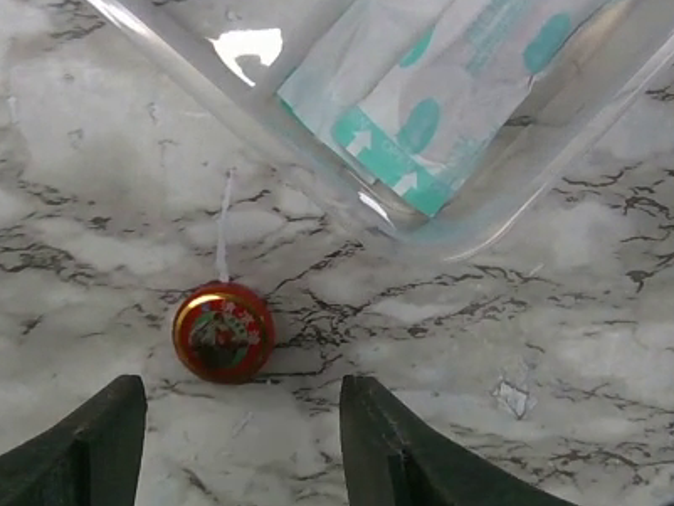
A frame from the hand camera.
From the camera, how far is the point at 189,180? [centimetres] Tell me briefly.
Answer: The depth of the point at 189,180 is 16.3 centimetres.
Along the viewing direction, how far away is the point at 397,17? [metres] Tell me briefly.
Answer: Looking through the camera, the point at 397,17 is about 0.153 metres away.
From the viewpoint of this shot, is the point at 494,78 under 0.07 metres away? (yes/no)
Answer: no
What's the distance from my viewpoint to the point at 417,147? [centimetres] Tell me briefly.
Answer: The distance from the camera to the point at 417,147 is 15.0 centimetres.
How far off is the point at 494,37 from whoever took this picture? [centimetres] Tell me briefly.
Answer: Measured from the camera, the point at 494,37 is 14.6 centimetres away.
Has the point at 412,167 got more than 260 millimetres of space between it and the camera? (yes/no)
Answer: no
